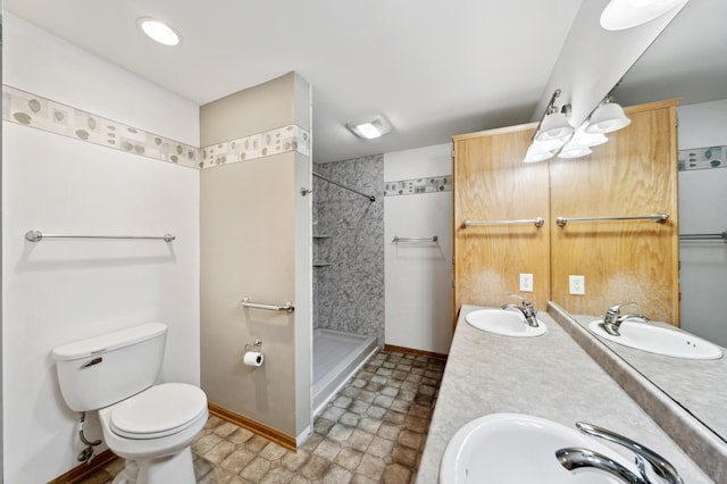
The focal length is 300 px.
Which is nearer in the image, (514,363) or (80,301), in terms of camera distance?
(514,363)

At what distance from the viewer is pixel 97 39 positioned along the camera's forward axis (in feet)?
5.00

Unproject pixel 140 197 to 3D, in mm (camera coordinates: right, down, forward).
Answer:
(-1363, -274, 1815)

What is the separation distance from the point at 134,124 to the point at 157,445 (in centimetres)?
175

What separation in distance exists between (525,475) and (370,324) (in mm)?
2426

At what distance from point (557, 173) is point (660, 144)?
32.9 inches

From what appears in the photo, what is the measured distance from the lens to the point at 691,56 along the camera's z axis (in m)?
0.83

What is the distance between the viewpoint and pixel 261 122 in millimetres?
1879

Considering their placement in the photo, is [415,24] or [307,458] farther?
[307,458]

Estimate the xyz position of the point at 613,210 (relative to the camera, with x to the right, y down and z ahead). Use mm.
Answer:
(1091, -136, 1294)

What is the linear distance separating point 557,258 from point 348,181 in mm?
2233

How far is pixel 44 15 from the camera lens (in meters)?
1.38

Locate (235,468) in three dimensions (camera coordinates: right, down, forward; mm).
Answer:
(-705, 1250, 1640)

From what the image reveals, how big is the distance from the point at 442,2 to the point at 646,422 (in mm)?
1732

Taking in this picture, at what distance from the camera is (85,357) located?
1469mm

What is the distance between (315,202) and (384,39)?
2.22 m

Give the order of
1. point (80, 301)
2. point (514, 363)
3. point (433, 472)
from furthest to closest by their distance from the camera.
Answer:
point (80, 301) > point (514, 363) > point (433, 472)

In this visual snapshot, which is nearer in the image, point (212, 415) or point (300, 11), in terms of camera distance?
point (300, 11)

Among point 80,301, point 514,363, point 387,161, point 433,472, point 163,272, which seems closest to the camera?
point 433,472

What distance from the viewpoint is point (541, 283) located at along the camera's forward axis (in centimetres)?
195

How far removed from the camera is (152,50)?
160cm

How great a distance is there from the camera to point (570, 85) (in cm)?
154

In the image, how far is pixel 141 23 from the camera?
1426 mm
